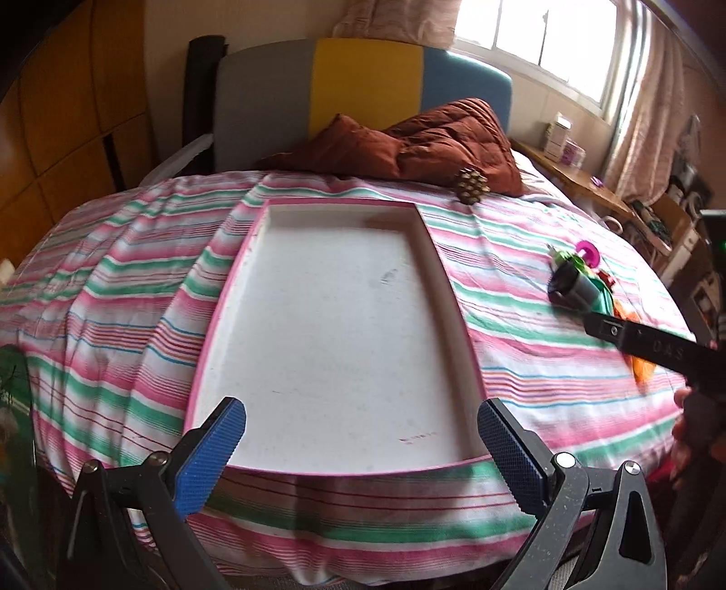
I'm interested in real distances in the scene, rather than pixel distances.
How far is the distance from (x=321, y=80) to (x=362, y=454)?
1036 millimetres

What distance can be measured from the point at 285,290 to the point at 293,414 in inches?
4.71

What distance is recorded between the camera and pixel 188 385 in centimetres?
18.3

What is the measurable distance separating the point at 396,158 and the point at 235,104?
75.9 centimetres

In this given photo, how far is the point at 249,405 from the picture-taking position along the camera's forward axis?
178mm

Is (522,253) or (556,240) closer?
(522,253)

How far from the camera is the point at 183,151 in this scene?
2.119 feet

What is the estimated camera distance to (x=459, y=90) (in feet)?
2.302

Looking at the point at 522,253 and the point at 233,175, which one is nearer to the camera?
the point at 522,253

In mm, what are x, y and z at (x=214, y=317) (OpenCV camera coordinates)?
(-109, 0, 188)

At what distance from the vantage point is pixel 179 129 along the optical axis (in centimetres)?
90.1

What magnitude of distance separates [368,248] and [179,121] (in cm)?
135.6

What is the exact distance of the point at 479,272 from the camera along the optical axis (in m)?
0.307

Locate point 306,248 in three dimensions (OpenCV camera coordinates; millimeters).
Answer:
(-59, -75, 295)

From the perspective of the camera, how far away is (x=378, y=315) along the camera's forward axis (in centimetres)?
23.9

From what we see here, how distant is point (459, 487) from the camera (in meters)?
0.151

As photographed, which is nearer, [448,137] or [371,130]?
[371,130]
